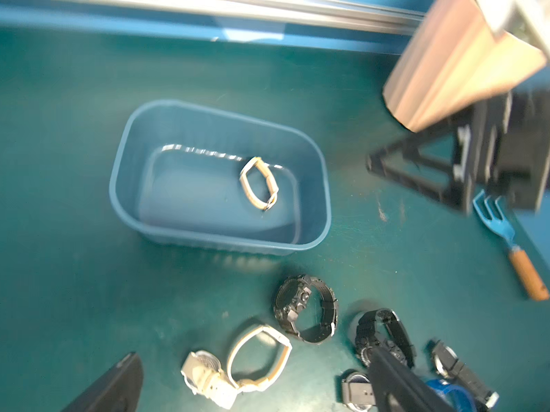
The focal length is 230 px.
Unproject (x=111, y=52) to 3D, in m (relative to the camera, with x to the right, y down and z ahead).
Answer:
(-0.251, -0.219, 0.344)

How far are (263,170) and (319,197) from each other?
0.088 m

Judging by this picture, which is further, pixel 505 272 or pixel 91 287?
pixel 505 272

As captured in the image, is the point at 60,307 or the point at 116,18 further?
the point at 116,18

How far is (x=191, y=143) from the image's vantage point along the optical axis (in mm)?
313

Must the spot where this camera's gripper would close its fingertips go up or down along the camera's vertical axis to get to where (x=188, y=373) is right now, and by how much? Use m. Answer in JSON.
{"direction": "down", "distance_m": 0.106}

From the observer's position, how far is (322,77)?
496 mm

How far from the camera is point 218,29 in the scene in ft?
1.429

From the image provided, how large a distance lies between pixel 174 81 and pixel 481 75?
478 mm

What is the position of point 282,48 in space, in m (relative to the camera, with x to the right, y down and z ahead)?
(0.013, -0.299, 0.489)

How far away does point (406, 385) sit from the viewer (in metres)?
0.072

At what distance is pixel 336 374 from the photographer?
277 millimetres

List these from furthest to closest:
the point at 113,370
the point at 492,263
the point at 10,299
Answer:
1. the point at 492,263
2. the point at 10,299
3. the point at 113,370

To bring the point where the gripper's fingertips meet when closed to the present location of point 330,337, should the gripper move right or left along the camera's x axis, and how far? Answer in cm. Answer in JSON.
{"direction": "right", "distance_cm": 7.8}

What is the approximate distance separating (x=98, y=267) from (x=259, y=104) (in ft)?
1.080

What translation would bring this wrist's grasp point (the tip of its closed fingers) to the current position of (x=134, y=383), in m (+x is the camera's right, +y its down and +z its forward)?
(-0.043, 0.005, -0.015)

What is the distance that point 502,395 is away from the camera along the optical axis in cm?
34.5

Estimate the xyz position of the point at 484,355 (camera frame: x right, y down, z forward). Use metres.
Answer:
(0.314, 0.210, 0.362)

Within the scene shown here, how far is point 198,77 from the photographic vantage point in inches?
15.08

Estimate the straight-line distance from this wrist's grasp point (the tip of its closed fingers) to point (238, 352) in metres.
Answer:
0.188

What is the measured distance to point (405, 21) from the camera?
503 mm

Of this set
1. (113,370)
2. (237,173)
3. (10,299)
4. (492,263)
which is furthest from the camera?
(492,263)

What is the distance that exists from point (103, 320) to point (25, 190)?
0.165 metres

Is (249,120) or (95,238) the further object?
(249,120)

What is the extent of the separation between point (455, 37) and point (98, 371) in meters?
0.620

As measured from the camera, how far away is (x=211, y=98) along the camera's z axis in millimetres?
375

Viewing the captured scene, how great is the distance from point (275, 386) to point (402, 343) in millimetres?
170
